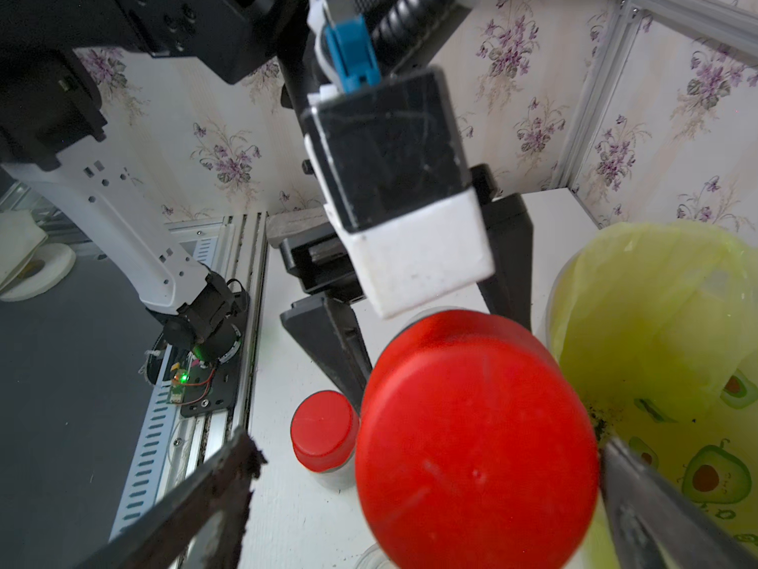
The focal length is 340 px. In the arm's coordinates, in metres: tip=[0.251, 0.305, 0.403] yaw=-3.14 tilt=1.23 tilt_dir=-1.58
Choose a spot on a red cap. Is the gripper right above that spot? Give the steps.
Red cap: at (325, 424)
Going straight down, the gripper lands at: (423, 458)
Gap right in the picture: about -0.091 m
Gap up in the picture: about 0.101 m
Picture right, in the arm's axes = (cos(yaw), sin(yaw)) = (cos(-3.14), sin(-3.14)) = (-1.000, -0.002)
Picture up, in the arm's axes = (-sin(yaw), cos(yaw)) = (0.002, -1.000)
Move = gap right * picture right + gap up * picture up = -0.091 * (-1.000, -0.002) + 0.101 * (0.002, -1.000) = (0.091, -0.101) m
Goal = tip + move = (0.251, 0.305) + (0.091, -0.101) = (0.342, 0.204) m
Distance to move = sqrt(0.091^2 + (-0.101)^2) = 0.136 m
Lined up (within 0.02 m)? 0.136 >= 0.02, so no
